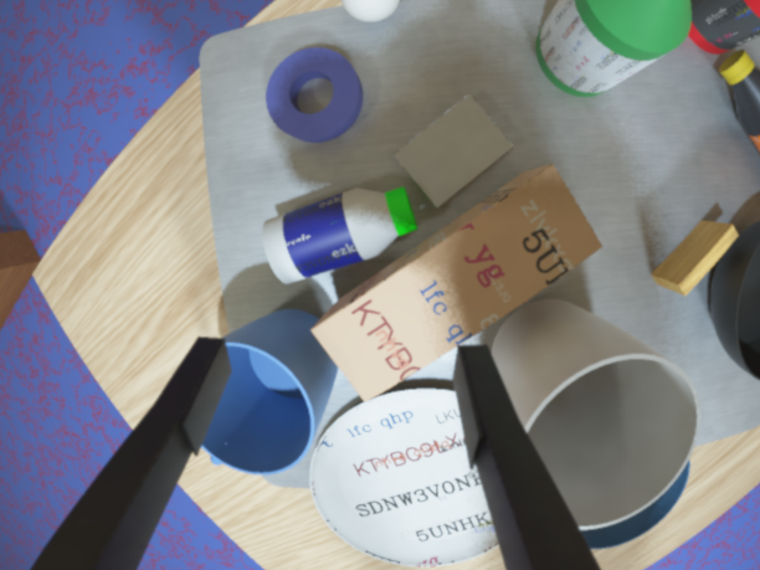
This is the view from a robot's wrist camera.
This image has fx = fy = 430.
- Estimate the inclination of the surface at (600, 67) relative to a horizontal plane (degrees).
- 90°
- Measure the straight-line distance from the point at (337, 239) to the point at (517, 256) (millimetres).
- 109 mm
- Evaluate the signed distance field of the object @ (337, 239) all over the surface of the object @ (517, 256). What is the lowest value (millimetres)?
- 10 mm
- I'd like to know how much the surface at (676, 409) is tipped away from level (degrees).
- 89°
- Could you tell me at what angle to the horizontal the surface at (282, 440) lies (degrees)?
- 87°
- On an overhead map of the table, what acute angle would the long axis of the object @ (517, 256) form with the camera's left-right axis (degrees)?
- 35°
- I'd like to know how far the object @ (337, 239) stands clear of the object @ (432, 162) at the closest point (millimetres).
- 8 mm
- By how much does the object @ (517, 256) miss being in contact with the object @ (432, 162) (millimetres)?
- 14 mm
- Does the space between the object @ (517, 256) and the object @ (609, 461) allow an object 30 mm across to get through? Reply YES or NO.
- NO
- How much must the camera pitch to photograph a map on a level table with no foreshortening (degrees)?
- 13°
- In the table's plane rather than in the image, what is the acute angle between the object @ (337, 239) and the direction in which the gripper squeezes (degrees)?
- 19°
